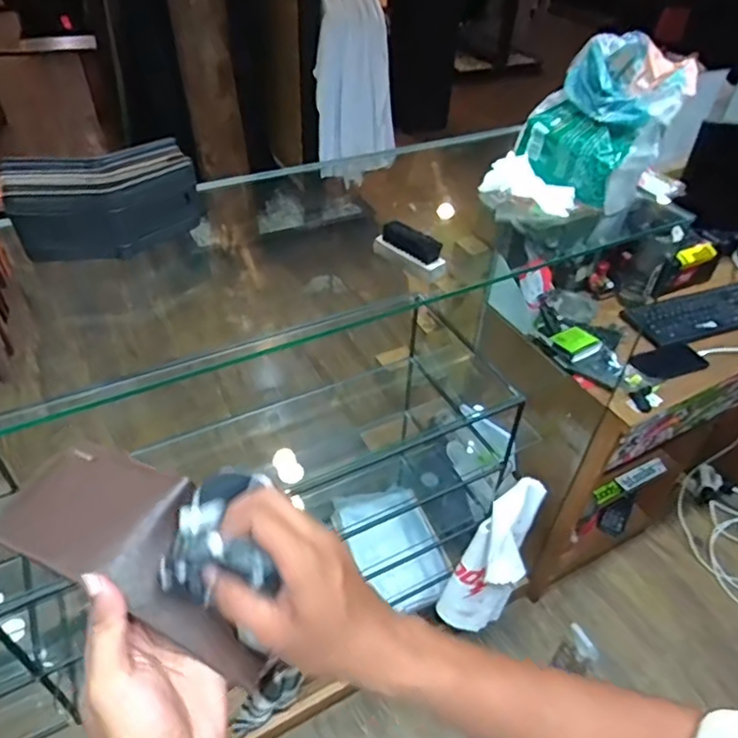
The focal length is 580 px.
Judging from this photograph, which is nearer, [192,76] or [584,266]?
[584,266]

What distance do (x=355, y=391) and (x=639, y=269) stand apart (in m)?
1.085

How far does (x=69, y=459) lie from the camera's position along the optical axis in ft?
6.285

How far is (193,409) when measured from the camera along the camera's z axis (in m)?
2.113

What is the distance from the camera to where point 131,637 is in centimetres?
35.6

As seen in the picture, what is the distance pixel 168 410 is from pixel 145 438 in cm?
12.3

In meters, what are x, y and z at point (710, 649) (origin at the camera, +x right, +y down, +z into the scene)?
(0.895, 0.736, 1.520)

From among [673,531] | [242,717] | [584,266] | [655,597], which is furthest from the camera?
[673,531]

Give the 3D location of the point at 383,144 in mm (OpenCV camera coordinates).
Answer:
(67, -1030, 2654)

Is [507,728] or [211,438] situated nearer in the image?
[507,728]

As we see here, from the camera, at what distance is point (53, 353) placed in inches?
85.05

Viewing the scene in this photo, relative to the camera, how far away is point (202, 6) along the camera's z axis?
210.7 cm

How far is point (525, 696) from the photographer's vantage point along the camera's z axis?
0.379 meters

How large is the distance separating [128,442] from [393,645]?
6.109ft

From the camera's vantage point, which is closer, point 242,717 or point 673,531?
point 242,717

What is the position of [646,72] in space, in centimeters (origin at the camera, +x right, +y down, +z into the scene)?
(42.5, -45.5, 88.9)

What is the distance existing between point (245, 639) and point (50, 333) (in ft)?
6.914

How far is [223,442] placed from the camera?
1952 mm

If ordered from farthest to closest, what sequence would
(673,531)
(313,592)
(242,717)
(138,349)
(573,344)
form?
(138,349), (673,531), (573,344), (242,717), (313,592)

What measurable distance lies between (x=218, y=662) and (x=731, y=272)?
1.643 m

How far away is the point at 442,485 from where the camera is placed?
1479mm

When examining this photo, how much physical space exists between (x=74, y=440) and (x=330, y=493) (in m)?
0.955

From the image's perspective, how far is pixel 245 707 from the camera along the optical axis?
1.501ft
